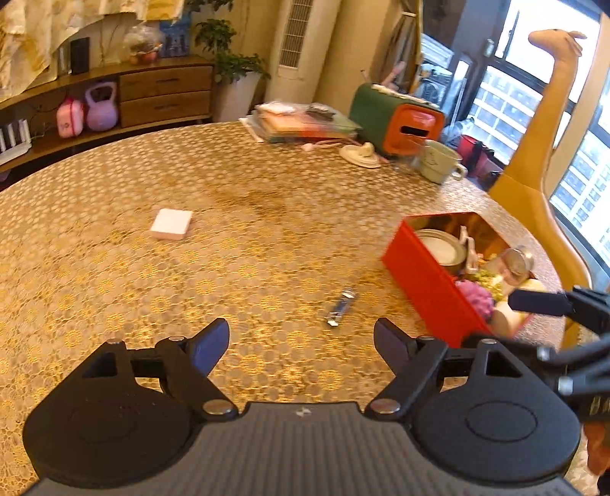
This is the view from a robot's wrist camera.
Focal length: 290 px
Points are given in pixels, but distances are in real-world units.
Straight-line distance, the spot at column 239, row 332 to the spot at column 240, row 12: 1.759 meters.
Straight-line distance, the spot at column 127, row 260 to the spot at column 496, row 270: 0.440 meters.
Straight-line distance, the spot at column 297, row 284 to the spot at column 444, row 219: 0.226 meters.
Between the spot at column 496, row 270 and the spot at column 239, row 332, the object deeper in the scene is the spot at column 496, row 270.
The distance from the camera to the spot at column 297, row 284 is 0.297 meters.
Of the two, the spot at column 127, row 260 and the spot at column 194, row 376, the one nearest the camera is the spot at column 194, row 376.
